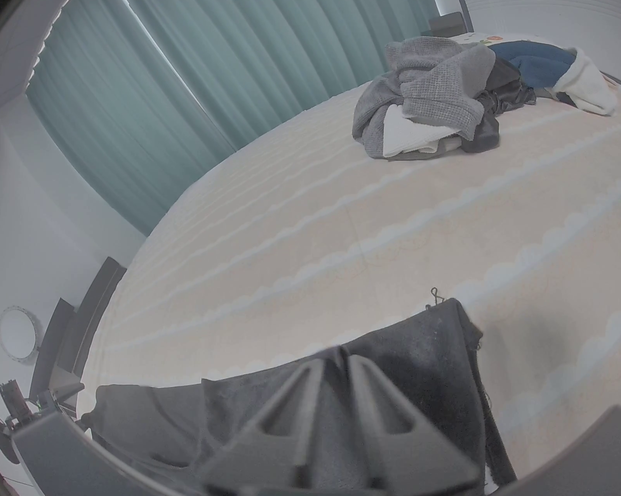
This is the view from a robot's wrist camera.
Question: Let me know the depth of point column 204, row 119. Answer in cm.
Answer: 126.9 cm

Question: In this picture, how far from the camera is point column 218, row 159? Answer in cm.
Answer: 150.8 cm

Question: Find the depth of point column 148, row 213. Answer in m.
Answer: 1.921 m

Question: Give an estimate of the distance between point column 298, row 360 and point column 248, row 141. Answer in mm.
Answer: 1623 mm

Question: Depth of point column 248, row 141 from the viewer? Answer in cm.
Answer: 140.9 cm

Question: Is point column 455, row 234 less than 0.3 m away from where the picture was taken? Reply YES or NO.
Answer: YES

